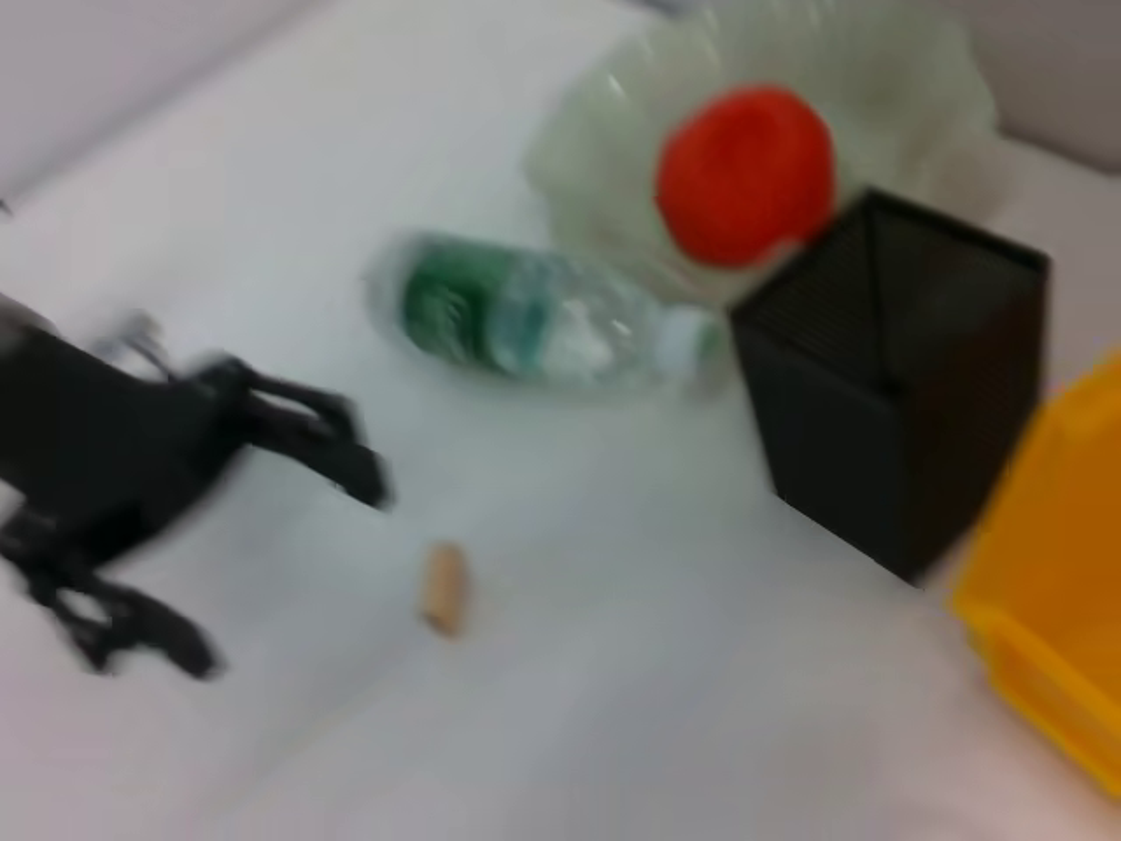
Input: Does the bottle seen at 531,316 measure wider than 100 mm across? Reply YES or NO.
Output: NO
